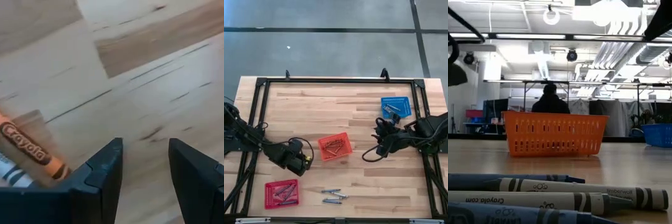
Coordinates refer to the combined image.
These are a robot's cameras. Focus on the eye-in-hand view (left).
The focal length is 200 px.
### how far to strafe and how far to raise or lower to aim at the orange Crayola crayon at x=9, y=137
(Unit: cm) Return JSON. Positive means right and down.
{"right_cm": -7.0, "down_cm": -1.0}

